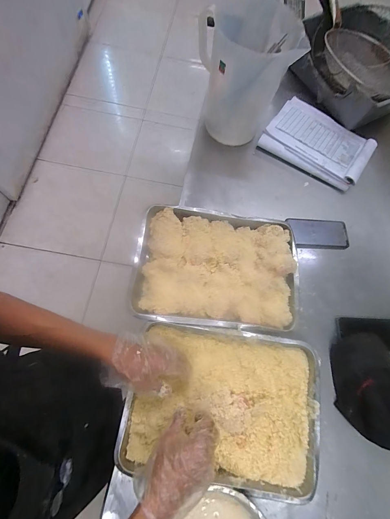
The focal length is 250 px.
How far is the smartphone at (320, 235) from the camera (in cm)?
67.6
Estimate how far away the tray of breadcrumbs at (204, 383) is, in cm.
51.3
